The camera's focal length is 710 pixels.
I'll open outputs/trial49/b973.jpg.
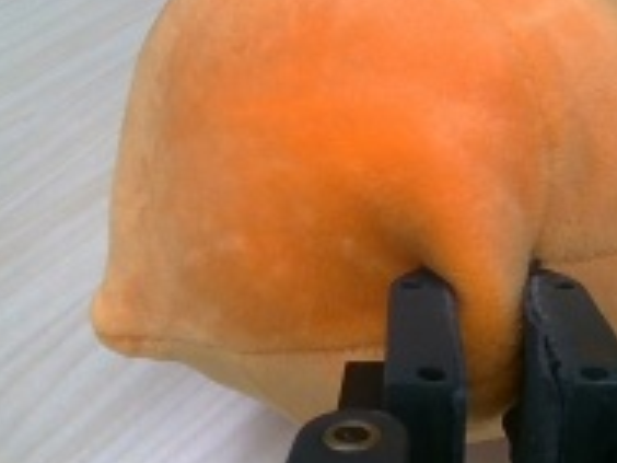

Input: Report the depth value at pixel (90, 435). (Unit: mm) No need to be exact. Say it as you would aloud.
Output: Two hundred nine millimetres
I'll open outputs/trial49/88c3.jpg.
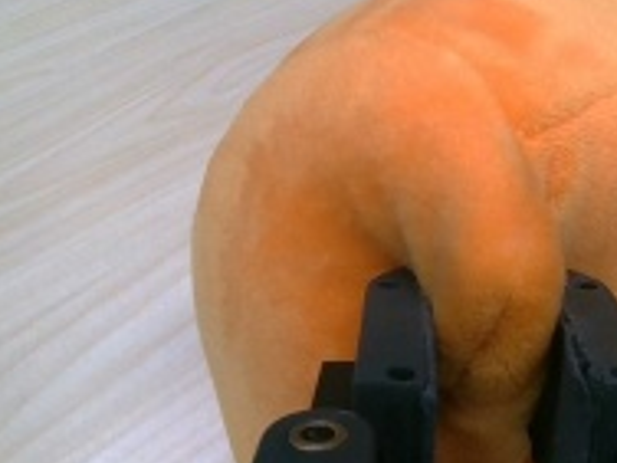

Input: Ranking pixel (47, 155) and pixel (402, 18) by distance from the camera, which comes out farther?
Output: Pixel (47, 155)
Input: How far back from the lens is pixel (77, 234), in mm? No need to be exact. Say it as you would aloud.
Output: Two hundred forty-nine millimetres
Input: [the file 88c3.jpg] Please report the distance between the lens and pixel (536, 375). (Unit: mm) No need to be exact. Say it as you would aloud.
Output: Eighty-seven millimetres
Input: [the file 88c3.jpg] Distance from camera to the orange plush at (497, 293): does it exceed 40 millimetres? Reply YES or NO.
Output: YES
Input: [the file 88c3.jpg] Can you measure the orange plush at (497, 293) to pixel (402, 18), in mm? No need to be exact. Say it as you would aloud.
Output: Forty-three millimetres
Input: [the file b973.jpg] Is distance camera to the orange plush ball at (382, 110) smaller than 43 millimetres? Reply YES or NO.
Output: NO
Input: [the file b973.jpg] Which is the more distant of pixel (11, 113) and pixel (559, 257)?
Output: Pixel (11, 113)
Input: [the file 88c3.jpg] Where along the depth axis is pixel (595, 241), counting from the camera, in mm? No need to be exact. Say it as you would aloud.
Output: Ninety-four millimetres
